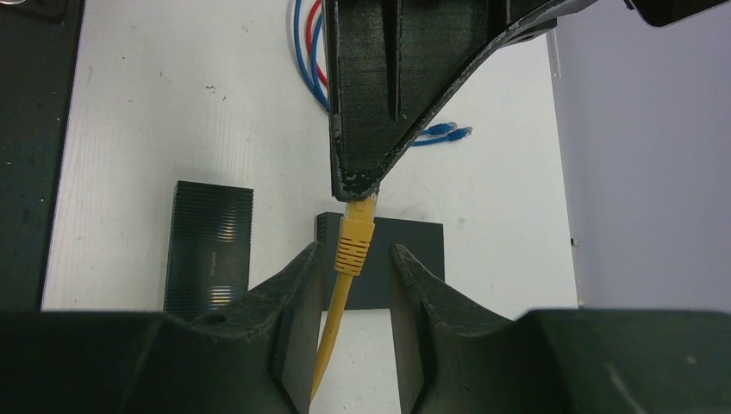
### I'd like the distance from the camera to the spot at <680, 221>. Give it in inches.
It's 21.1 inches away.

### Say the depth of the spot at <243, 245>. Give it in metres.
Roughly 0.337 metres from the viewpoint.

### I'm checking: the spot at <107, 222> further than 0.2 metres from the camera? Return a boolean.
true

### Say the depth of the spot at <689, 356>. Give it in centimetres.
It's about 3.1 centimetres away.

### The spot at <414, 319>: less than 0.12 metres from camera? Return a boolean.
true

